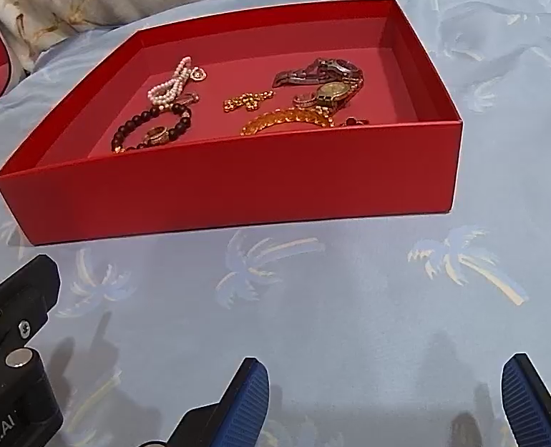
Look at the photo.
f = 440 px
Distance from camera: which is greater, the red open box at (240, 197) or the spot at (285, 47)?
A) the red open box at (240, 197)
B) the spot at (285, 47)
B) the spot at (285, 47)
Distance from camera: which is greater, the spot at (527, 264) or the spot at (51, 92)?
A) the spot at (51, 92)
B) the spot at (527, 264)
A) the spot at (51, 92)
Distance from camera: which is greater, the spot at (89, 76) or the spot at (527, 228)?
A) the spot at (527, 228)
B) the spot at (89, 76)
B) the spot at (89, 76)
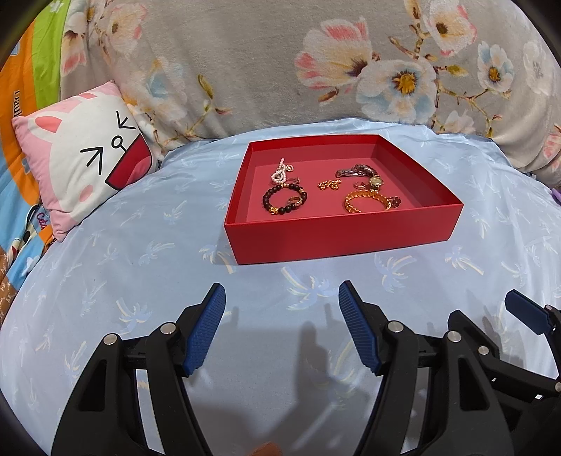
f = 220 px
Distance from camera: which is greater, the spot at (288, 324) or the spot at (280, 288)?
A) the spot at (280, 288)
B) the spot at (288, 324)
A) the spot at (280, 288)
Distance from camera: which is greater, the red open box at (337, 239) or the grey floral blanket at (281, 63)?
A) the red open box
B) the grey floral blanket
B) the grey floral blanket
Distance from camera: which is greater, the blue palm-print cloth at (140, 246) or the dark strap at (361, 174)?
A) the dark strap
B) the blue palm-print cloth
A) the dark strap
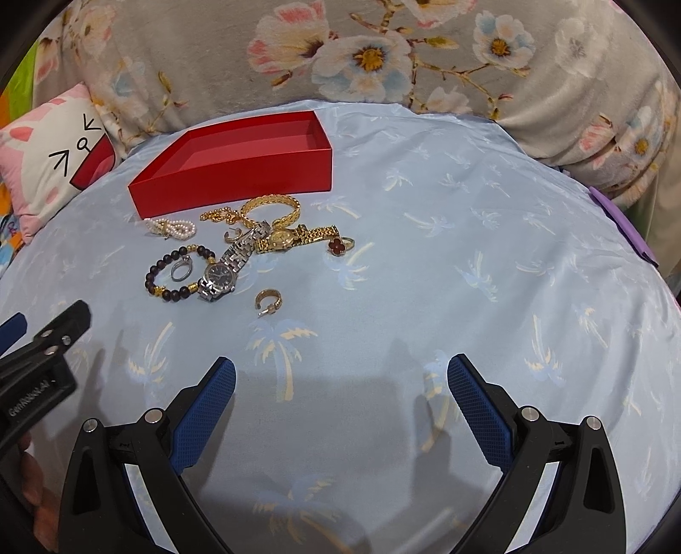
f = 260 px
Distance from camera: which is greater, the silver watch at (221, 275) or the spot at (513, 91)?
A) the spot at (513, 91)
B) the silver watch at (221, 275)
A) the spot at (513, 91)
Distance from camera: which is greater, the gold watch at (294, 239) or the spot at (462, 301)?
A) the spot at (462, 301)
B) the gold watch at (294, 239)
B) the gold watch at (294, 239)
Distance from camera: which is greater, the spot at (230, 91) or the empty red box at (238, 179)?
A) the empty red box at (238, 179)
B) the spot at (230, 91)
B) the spot at (230, 91)
